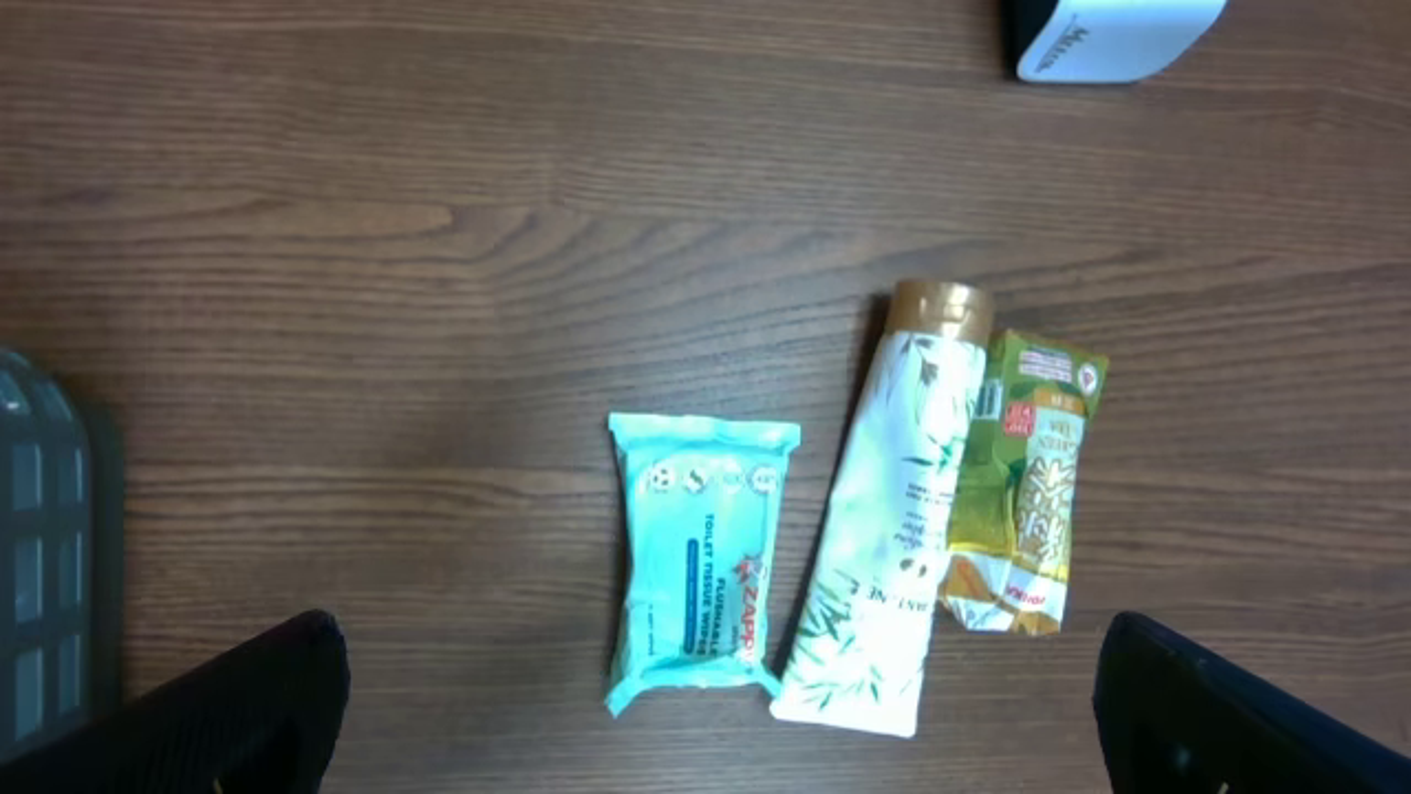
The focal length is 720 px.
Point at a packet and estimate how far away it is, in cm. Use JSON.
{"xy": [702, 466], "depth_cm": 31.9}
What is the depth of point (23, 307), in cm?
30.6
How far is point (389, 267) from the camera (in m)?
0.330
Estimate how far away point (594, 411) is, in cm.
33.8
